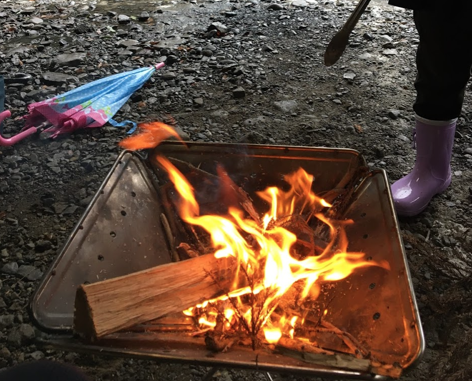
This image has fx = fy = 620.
**Could you estimate how far the split wood log at (149, 294) is from the camera?**
0.90 meters

**Checking: how far is the purple rubber boot from my camera right now?**
1.33 meters

**Who is nearer to the camera, the surface at (311, 199) or the grey stone at (70, 59)?**
The surface at (311, 199)

**Depth reading at the large rock at (57, 78)?**
1.83 meters

**From this vantage point, how far off is the surface at (90, 11)?**
2.42 meters

**How far is the surface at (12, 187) from where the picture was taken?**
1.42 meters

**Estimate the camera's range to the surface at (336, 107).**
1.72 meters

